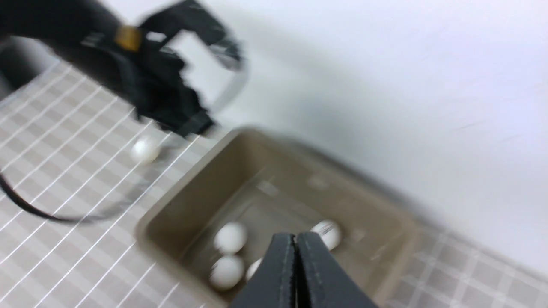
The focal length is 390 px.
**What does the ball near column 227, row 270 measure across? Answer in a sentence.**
That'd be about 5.2 cm.

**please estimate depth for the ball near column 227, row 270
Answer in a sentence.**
The camera is 53.2 cm from the ball near column 227, row 270.

